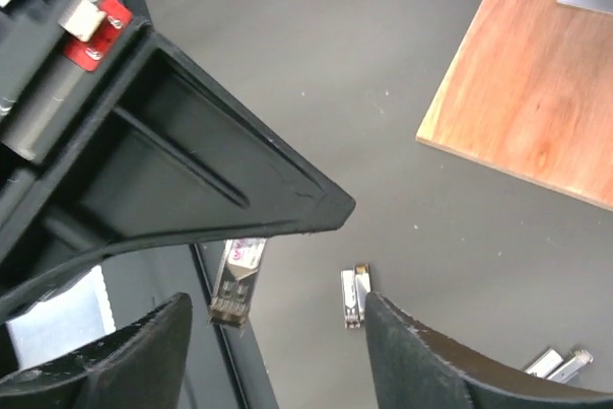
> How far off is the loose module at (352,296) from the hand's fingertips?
0.252 m
